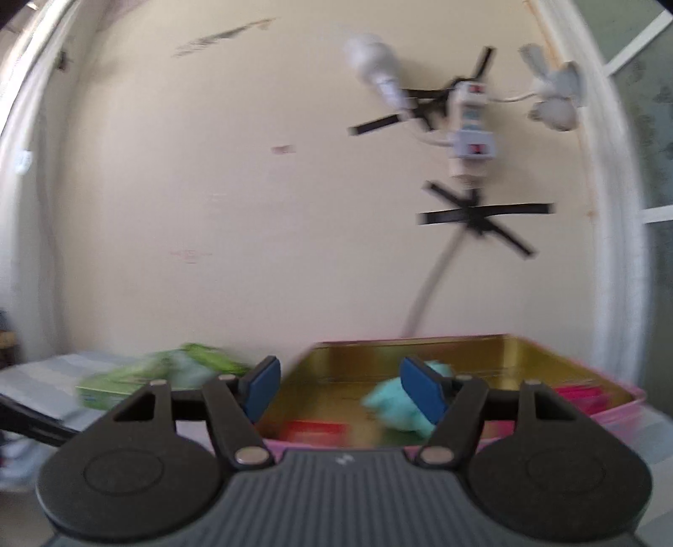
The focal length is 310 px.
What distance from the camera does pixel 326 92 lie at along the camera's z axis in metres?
0.444

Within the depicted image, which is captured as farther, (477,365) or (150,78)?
(150,78)

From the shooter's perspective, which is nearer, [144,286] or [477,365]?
[477,365]

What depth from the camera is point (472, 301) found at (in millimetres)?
444

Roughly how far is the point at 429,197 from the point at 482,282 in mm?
151

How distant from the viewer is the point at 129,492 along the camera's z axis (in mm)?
38

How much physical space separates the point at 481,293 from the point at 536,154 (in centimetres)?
25.6

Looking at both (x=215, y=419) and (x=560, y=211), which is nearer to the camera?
(x=215, y=419)

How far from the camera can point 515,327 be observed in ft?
1.436

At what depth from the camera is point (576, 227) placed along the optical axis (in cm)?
41.0

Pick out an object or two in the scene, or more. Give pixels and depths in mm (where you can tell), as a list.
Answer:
- power strip (469, 139): 365 mm
- red box (316, 431): 240 mm
- magenta wallet (585, 396): 163 mm
- teal plush (391, 404): 265 mm
- tin (463, 358): 418 mm
- dark bar (30, 425)

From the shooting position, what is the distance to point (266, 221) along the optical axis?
47.2 cm

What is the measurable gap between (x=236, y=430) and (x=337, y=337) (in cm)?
40.9

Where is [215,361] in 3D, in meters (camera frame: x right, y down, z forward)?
(-0.184, 0.097, 0.409)

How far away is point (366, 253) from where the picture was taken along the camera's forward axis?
1.502 ft

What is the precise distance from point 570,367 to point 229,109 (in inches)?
24.98

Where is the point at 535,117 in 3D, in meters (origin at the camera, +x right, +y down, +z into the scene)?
(0.327, -0.302, 0.403)

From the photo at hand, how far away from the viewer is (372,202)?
0.451 m
